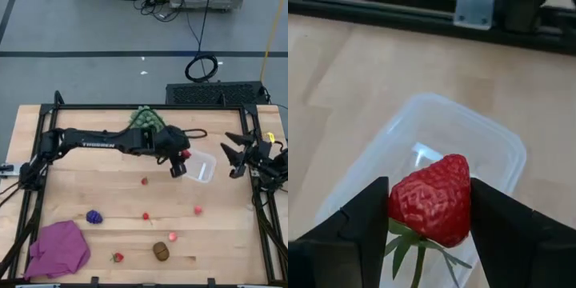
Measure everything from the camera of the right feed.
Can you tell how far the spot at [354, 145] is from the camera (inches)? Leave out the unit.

11

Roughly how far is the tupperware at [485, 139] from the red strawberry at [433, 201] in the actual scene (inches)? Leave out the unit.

7

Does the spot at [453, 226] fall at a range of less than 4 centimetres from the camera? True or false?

False

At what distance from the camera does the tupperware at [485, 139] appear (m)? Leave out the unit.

0.26

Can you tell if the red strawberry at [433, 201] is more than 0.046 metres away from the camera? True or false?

True

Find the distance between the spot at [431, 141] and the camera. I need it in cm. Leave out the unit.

29

